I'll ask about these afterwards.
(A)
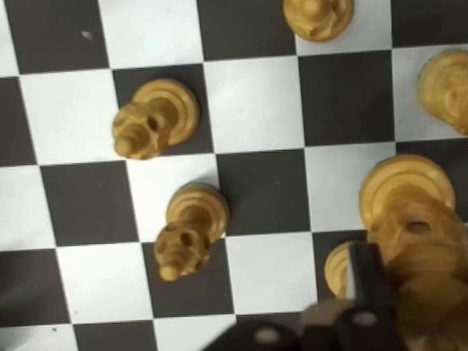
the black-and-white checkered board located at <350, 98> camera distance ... 28 centimeters
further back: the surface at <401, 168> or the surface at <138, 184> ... the surface at <138, 184>
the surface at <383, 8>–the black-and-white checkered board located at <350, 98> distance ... 4 centimeters
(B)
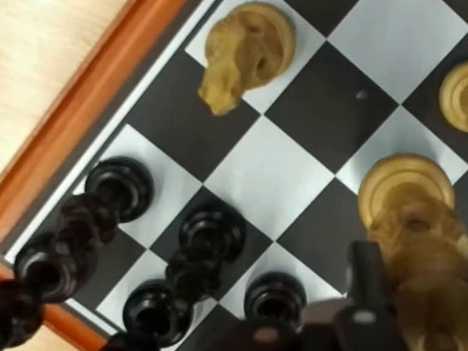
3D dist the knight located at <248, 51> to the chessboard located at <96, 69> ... 10 centimeters
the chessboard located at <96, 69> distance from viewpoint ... 28 centimeters
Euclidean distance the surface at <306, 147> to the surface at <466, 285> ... 13 centimeters
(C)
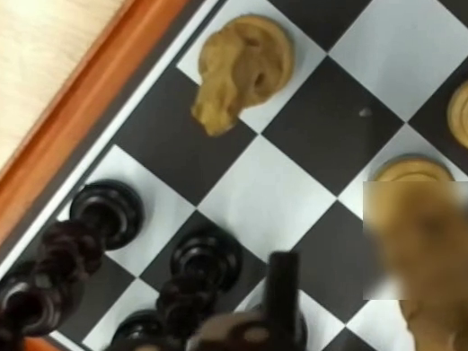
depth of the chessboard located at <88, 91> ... 26 centimeters
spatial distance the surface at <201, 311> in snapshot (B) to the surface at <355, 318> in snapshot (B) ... 18 centimeters
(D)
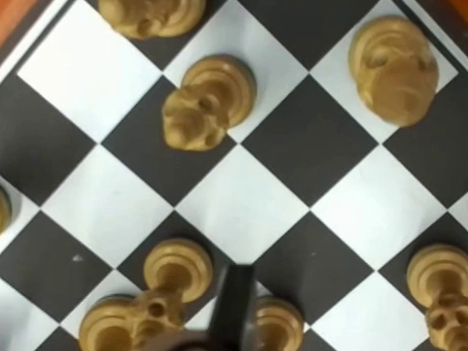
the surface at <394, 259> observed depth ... 27 centimeters
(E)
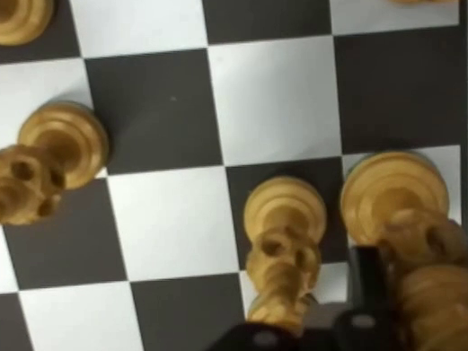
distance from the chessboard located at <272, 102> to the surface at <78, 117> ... 6 centimeters
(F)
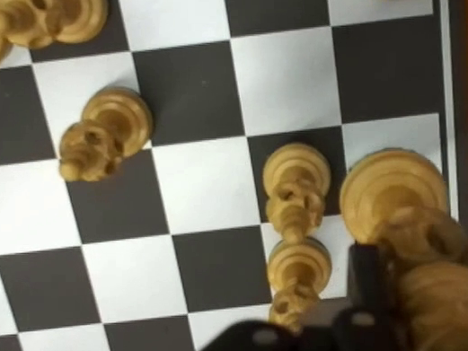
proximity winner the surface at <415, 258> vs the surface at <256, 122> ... the surface at <415, 258>
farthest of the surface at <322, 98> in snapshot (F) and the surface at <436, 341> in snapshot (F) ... the surface at <322, 98> in snapshot (F)
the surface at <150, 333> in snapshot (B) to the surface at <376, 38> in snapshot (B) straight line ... 15 centimeters
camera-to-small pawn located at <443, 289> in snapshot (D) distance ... 25 centimeters
